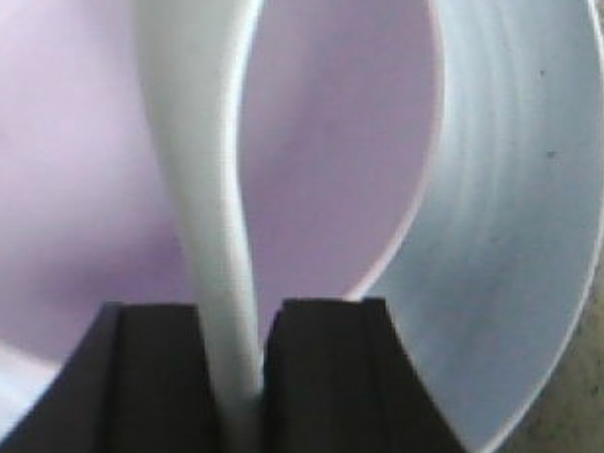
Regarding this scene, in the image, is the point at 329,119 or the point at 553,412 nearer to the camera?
the point at 329,119

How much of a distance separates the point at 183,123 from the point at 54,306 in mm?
109

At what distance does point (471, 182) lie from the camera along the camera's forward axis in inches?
11.55

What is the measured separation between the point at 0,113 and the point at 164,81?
0.141 metres

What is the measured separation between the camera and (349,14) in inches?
9.09

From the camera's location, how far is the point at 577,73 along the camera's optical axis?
0.291 metres

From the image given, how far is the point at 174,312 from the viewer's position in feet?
0.361

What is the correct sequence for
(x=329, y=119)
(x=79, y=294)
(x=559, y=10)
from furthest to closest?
(x=559, y=10) > (x=329, y=119) > (x=79, y=294)

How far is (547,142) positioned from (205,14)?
0.209 meters

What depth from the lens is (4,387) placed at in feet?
0.737

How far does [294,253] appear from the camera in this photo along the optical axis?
8.70 inches

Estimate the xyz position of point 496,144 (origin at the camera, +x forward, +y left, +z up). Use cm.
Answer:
(29.5, -5.8, 2.5)

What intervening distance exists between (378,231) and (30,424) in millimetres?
132

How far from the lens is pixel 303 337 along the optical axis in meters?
0.105

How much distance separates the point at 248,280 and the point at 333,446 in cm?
1.9

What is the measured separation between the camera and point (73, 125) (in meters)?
0.244

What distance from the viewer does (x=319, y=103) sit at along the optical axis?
0.772ft

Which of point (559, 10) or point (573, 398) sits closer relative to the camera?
point (559, 10)

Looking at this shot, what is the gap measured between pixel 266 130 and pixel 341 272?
0.162 feet

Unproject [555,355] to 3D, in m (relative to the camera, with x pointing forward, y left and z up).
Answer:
(0.267, -0.066, -0.033)

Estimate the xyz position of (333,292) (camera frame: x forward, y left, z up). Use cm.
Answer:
(20.8, -0.6, -1.4)

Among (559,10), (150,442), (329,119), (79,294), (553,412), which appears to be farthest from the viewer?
(553,412)

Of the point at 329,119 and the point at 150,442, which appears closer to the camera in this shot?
the point at 150,442
